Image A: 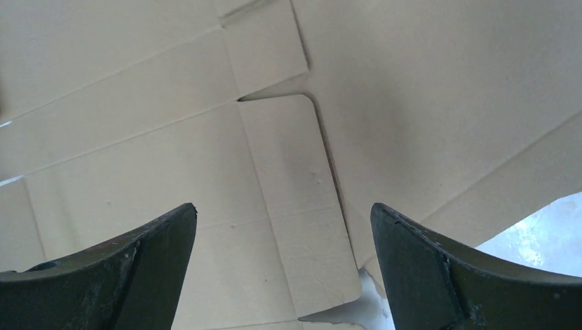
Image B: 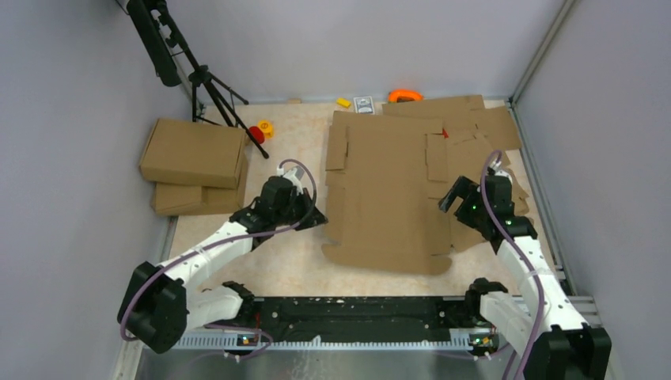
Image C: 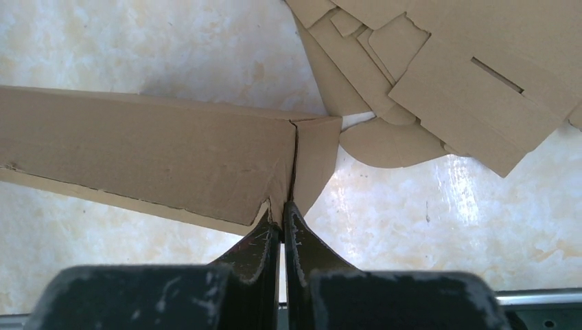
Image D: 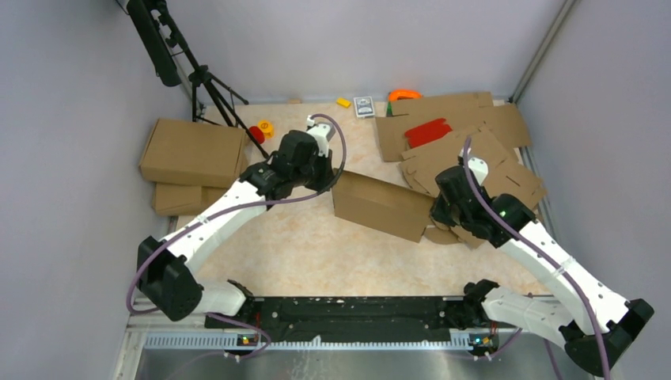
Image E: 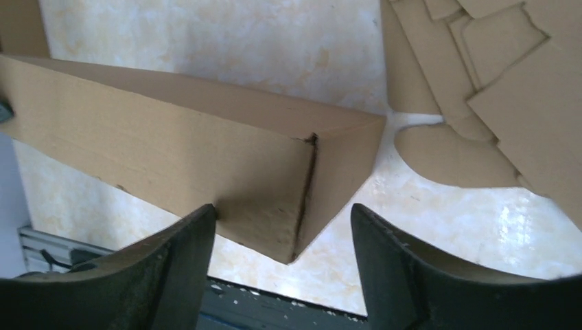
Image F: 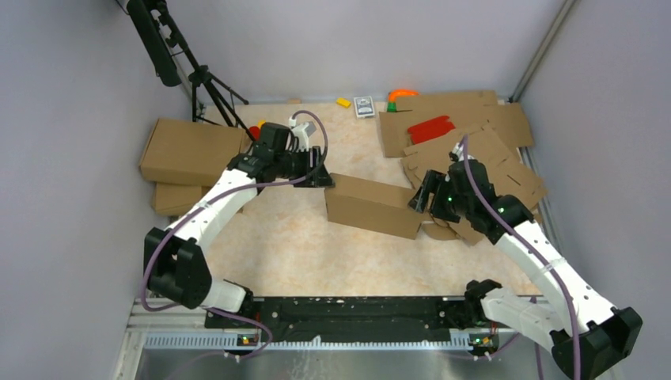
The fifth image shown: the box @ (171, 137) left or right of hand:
left
